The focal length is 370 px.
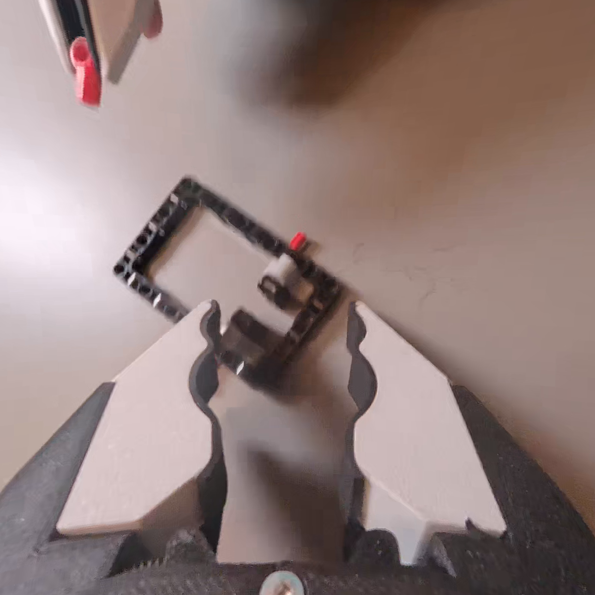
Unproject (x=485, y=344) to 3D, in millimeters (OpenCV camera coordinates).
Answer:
(74, 20, 148)

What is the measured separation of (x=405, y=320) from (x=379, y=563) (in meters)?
0.11

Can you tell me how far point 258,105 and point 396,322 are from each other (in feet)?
0.40

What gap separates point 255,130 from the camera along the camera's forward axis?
184 mm

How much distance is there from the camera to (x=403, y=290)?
0.516 ft

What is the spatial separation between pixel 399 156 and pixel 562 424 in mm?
126

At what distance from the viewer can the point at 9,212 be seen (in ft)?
0.62

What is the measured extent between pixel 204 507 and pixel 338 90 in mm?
181

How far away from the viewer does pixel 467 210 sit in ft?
0.53

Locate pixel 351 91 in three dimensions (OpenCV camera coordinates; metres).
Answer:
(0.024, -0.092, 0.183)

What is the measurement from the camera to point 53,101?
0.665ft

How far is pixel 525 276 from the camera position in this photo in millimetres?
153

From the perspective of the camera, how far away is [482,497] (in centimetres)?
6.4

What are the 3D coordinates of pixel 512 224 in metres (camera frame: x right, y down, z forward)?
(0.087, -0.028, 0.159)

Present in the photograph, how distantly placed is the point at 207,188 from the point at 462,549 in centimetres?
16.8

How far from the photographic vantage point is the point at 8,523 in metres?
0.06

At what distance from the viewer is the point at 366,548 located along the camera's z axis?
54 millimetres
